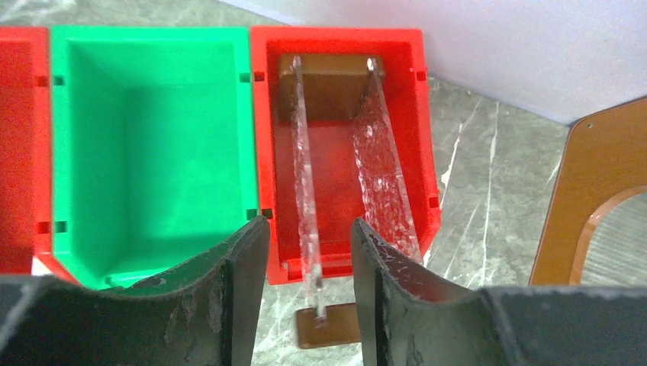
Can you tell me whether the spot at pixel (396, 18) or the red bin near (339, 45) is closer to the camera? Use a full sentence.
The nearer to the camera, of the spot at pixel (396, 18) and the red bin near (339, 45), is the red bin near (339, 45).

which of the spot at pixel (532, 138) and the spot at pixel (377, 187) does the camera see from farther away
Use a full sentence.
Of the spot at pixel (532, 138) and the spot at pixel (377, 187), the more remote from the camera is the spot at pixel (532, 138).

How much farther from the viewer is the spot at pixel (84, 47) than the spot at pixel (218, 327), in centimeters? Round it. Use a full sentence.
From the viewpoint, the spot at pixel (84, 47) is farther than the spot at pixel (218, 327) by approximately 13 centimeters.

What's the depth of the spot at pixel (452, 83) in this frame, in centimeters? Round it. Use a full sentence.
The spot at pixel (452, 83) has a depth from the camera of 32 centimeters.

